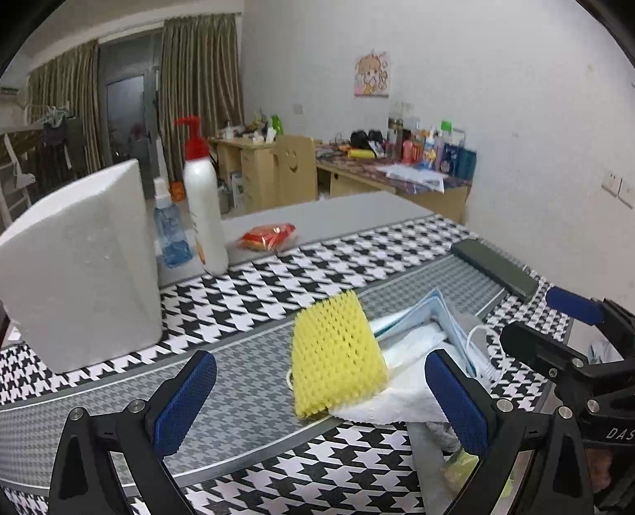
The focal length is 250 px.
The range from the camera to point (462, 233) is 45.2 cm.
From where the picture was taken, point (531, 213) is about 77.4 cm away.
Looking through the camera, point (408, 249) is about 38.3 cm away.
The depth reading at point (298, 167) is 112.2 cm.
